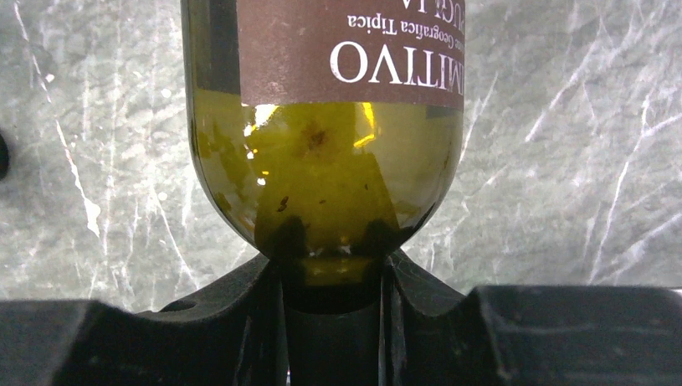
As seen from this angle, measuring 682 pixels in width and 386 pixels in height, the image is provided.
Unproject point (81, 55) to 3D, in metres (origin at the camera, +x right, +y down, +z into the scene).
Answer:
(-0.225, -0.119, 0.320)

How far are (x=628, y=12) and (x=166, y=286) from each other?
0.455 metres

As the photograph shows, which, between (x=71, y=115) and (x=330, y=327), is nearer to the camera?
(x=330, y=327)

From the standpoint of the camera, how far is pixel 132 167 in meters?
0.341

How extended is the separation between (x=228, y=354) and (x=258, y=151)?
0.132 ft

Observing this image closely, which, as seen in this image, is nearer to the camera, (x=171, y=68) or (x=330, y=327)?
(x=330, y=327)

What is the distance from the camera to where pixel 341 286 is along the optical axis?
0.098 metres

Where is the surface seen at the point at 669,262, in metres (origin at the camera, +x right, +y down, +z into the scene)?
(0.268, 0.057, 0.285)

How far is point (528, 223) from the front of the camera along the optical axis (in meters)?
0.295

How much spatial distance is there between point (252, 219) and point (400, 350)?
45 millimetres

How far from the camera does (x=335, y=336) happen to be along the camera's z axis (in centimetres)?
10.2

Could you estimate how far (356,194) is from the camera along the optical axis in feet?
0.260

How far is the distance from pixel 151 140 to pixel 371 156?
0.311 metres

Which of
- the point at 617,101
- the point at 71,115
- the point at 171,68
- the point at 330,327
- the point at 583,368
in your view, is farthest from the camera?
the point at 71,115

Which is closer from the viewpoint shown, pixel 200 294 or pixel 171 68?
pixel 200 294

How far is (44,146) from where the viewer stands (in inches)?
13.79

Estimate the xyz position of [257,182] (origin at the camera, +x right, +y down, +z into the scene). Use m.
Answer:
(-0.019, -0.002, 0.082)

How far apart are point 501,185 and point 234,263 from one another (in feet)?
0.823

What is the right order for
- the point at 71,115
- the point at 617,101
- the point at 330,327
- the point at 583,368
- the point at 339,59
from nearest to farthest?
the point at 583,368 → the point at 339,59 → the point at 330,327 → the point at 617,101 → the point at 71,115

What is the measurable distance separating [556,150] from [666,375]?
0.953 ft

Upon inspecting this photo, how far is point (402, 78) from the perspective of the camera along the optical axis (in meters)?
0.075

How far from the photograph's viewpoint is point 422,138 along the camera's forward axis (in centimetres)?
8.2

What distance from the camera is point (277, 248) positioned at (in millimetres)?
93
